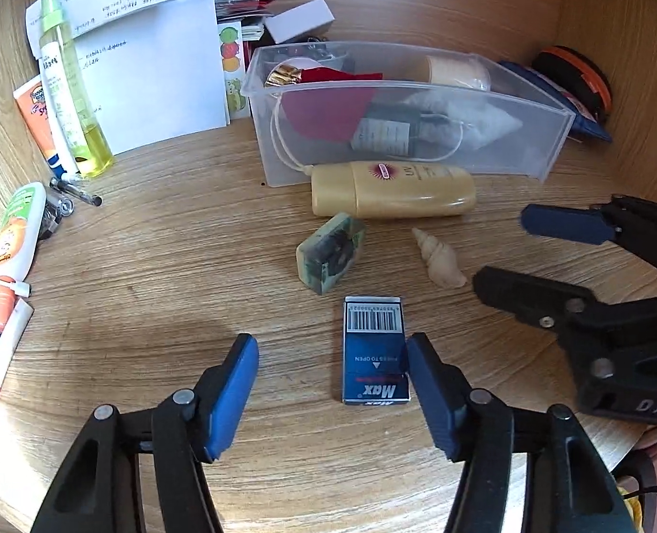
Q: Distance to the seashell at pixel <439, 258> exceeds distance to the blue Max staple box at pixel <374, 350> by how much in centimeters? Digits only.
A: 3.7
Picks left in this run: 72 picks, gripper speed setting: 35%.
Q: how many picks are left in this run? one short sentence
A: There are 72 picks left.
Q: Is the spot at <247, 200> nearer the camera than the spot at <422, 206>, or is it the reverse?
A: spot at <422, 206>
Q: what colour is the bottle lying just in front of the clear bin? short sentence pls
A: The bottle is tan.
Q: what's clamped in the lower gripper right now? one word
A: Nothing
Q: Could you estimate how much farther the yellow sunscreen bottle at pixel <391, 191> is from the camera than the green soap block at pixel <331, 258> in centimeters? Digits only.
A: 2.5
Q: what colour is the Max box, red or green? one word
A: Blue
